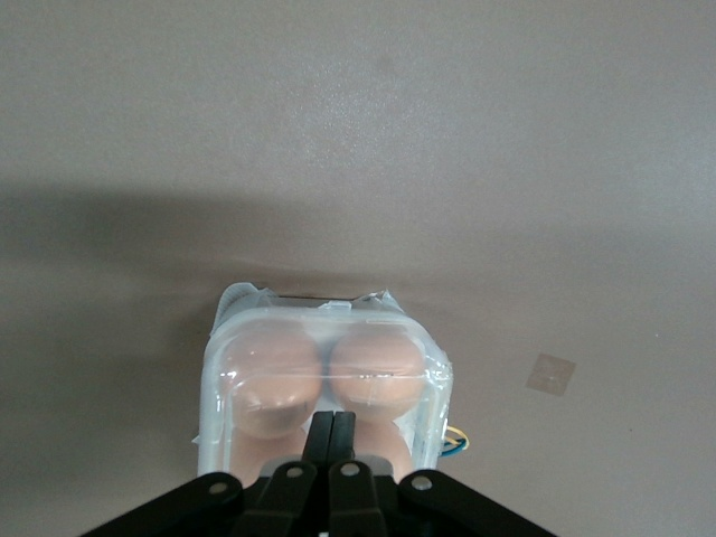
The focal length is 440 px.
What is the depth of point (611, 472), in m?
0.298
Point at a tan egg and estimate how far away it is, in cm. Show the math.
Location: (376, 366)
Opposite edges: (331, 375), (423, 375)
Size in pixels = 423 - 331 = 92 px
Real size ~ 3.8 cm
Distance from the camera = focal length * real size / size in pixels = 440 * 3.8 / 92 = 18.2 cm
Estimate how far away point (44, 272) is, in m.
0.188
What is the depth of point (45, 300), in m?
0.190
